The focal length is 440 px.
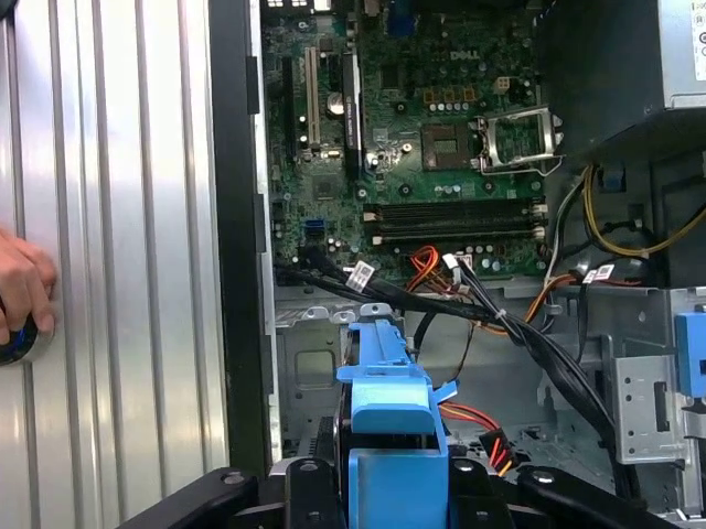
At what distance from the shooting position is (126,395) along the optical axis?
0.402m

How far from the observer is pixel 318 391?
40.0 cm

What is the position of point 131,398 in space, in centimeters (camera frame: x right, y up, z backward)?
(-20.2, -12.0, -40.3)

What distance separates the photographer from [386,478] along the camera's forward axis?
0.337 ft

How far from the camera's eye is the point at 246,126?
232 mm

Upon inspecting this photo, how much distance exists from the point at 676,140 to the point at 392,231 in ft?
0.737

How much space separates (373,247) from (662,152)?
0.831ft

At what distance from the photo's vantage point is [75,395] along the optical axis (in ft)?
1.316

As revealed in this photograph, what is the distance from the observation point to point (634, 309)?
11.01 inches

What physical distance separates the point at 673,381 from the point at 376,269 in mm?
224

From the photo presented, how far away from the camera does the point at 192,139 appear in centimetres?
41.1

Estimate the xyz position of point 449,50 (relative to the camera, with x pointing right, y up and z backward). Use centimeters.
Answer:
(9.0, 19.9, -39.5)

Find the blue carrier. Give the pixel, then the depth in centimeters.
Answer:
(386, 413), 10.6 centimeters

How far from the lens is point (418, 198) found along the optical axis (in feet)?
1.288

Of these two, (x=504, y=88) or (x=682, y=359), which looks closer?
(x=682, y=359)

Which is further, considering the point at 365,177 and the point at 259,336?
the point at 365,177

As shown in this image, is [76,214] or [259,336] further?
[76,214]

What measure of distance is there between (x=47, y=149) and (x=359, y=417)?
1.425 feet
